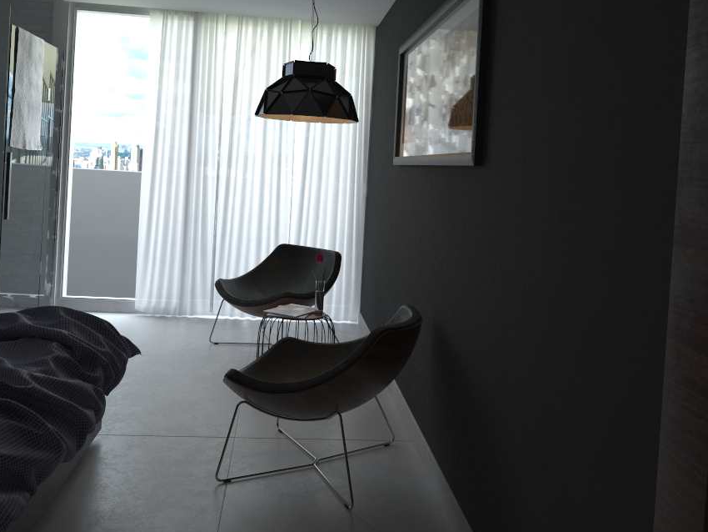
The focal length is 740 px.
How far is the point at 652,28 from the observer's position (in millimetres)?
1396

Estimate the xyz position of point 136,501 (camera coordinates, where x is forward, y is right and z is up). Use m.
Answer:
(2.89, -0.82, -0.88)

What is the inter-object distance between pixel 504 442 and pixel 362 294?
388 centimetres

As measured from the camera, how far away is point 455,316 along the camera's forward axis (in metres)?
2.94

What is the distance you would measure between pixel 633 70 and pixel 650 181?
0.25 metres

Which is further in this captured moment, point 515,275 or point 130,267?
point 130,267

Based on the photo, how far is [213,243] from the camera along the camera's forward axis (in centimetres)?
608

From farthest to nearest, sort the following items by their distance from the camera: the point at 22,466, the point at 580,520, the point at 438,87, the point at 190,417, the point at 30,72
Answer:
the point at 30,72 > the point at 190,417 > the point at 438,87 > the point at 22,466 > the point at 580,520

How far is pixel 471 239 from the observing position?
8.91 feet

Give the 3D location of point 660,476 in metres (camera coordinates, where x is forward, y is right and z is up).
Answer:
(0.95, 0.39, -0.26)

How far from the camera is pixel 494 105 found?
247cm

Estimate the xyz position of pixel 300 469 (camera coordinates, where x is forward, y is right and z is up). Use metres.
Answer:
(3.26, -0.23, -0.86)

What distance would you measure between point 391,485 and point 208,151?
11.9 feet

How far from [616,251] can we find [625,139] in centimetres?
23

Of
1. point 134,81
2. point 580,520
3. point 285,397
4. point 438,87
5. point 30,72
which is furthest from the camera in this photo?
point 134,81

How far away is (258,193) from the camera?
6075mm

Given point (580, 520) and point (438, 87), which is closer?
point (580, 520)

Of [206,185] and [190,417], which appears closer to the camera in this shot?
[190,417]

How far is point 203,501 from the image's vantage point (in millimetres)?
2924

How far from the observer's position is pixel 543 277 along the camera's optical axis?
197 centimetres

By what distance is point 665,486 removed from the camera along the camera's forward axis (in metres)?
0.94

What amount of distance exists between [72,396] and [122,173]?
12.4ft

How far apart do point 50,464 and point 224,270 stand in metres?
3.92
